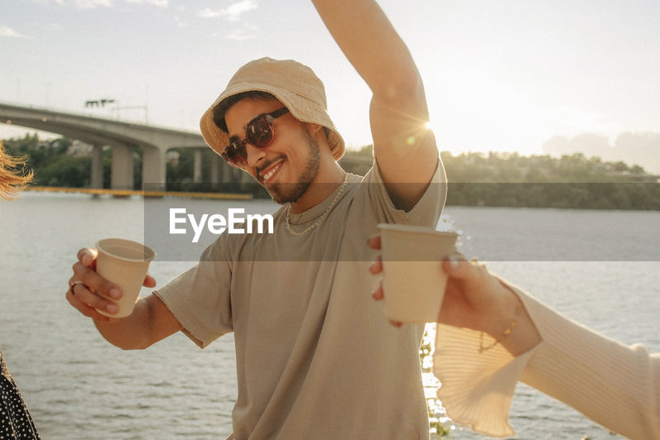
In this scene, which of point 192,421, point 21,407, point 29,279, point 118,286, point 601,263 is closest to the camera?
point 118,286

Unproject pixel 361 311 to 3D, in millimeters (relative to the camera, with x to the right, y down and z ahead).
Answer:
(91, 268, 2030)

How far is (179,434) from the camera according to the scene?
10.2 m

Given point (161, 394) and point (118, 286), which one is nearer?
point (118, 286)

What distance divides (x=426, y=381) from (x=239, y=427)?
960cm

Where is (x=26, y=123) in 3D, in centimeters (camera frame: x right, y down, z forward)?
(-1706, -541, 3825)

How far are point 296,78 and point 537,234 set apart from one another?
6674 cm

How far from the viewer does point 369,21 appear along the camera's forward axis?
1.75 metres

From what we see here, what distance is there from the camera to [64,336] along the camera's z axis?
1589cm

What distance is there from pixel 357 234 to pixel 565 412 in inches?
500

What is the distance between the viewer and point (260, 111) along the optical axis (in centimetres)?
225

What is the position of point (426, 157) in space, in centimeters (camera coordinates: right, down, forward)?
(26, -17, 189)

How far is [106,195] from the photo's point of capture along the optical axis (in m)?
63.7

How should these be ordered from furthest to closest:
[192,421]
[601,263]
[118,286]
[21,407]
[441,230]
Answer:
[601,263] → [192,421] → [21,407] → [118,286] → [441,230]

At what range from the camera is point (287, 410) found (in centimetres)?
206

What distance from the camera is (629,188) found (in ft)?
222

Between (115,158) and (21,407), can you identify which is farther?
(115,158)

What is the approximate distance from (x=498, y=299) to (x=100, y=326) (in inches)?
56.3

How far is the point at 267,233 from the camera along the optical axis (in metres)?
2.36

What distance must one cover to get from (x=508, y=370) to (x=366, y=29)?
898 mm

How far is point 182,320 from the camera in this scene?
7.69 ft

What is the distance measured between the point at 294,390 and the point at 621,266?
144 feet

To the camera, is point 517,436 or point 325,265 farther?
point 517,436
